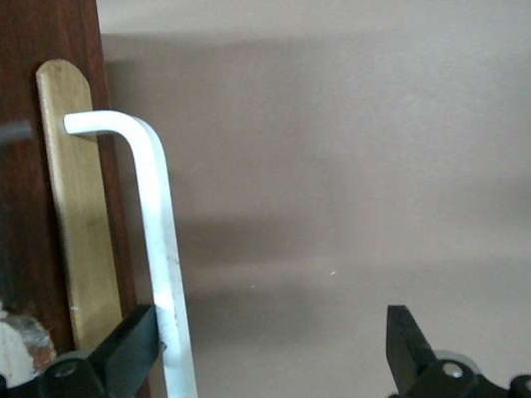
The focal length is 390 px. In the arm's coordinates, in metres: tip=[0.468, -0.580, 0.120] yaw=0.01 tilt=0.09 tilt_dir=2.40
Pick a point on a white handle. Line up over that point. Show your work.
White handle: at (148, 154)
Spot straight below the gripper: (295, 260)
Gap right in the picture ~ -0.040 m
Gap up in the picture ~ 0.073 m
Picture right, in the arm's axes = (cos(yaw), sin(yaw)) = (cos(0.01), sin(0.01)) = (1.000, 0.010)
Picture up, in the arm's axes = (-sin(yaw), cos(yaw)) = (-0.010, 1.000)
Move = gap right * picture right + gap up * picture up = -0.040 * (1.000, 0.010) + 0.073 * (-0.010, 1.000) = (-0.041, 0.073) m
Goal = tip + move = (0.468, -0.580) + (-0.041, 0.073) = (0.427, -0.507) m
Length of the move = sqrt((-0.041)**2 + 0.073**2) = 0.084 m
Already lined up (within 0.02 m)? 0.084 >= 0.02, so no
